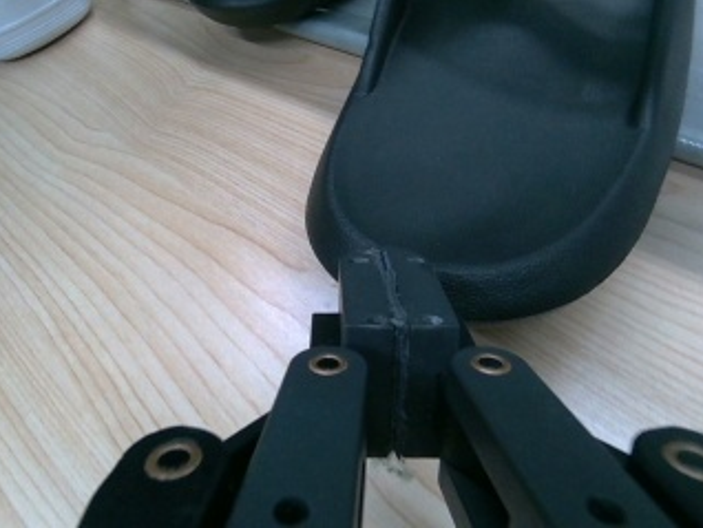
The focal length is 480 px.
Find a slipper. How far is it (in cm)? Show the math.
Position in the image: (496, 155)
Edges: (323, 159), (668, 159)
Size in the image = 668 - 323 = 345 px
Actual size ≈ 8.0 cm
Distance from the camera = focal length * actual size / size in the image = 480 * 8.0 / 345 = 11.1 cm
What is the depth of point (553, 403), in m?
0.063
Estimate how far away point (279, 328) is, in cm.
16.2
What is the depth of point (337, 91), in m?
0.226
